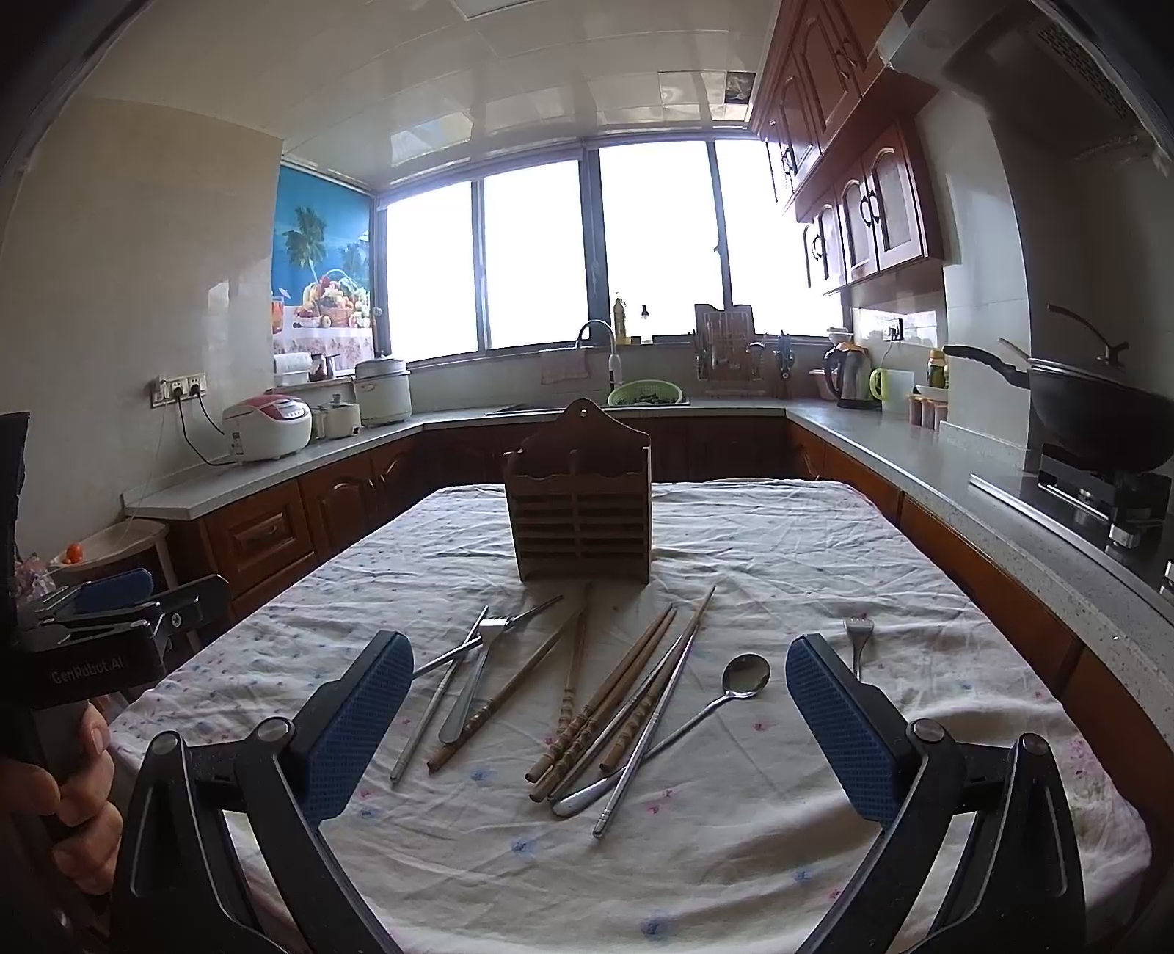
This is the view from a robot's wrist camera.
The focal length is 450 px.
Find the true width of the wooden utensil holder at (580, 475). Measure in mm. roughly 146 mm
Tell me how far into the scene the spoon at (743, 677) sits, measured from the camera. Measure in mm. It's 288 mm away.
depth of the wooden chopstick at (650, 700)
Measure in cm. Approximately 28.7 cm.
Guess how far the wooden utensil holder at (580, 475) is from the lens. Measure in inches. About 17.3 in from the camera.
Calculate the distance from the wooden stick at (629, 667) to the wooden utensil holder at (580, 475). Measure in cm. 19.4 cm
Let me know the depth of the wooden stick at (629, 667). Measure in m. Roughly 0.325 m.
